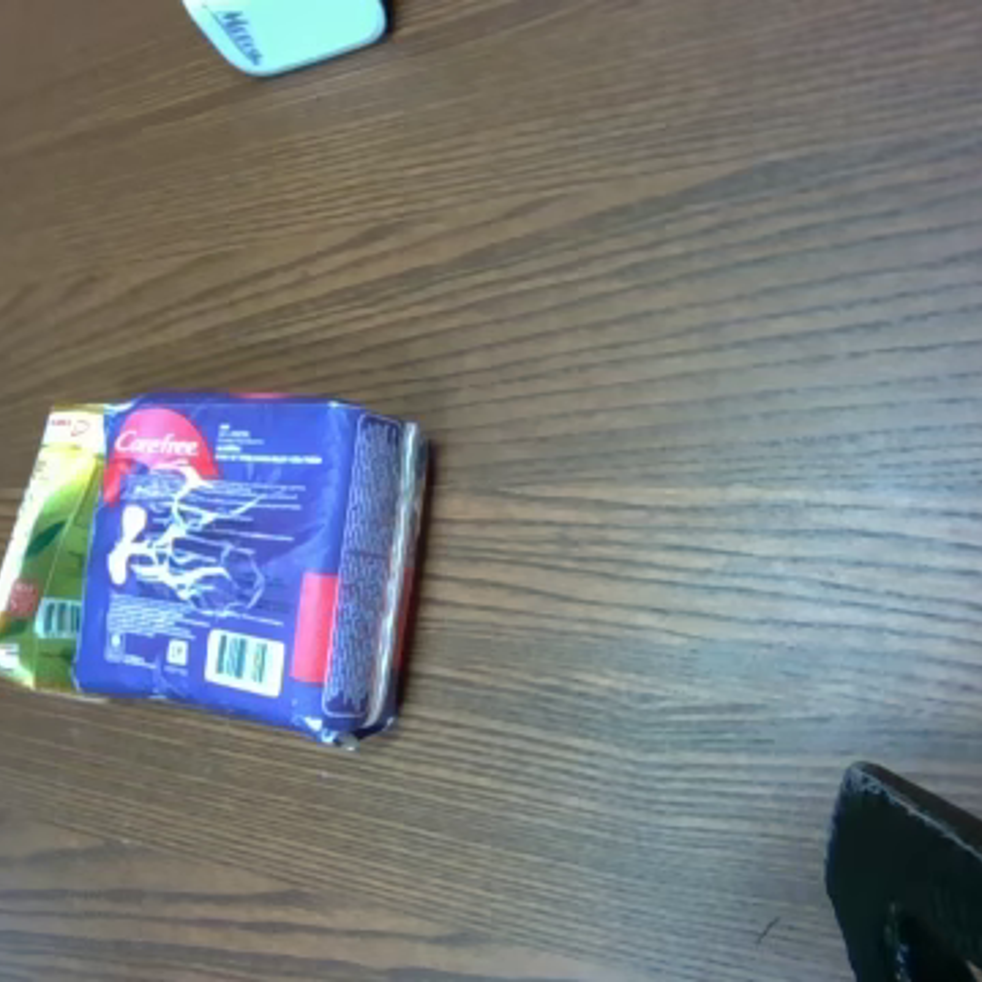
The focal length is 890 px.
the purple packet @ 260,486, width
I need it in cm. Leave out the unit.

12.8

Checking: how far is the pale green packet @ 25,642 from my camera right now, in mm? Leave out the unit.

372

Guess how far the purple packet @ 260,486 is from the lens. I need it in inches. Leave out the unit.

12.9

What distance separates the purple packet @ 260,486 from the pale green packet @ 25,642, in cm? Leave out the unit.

13.2

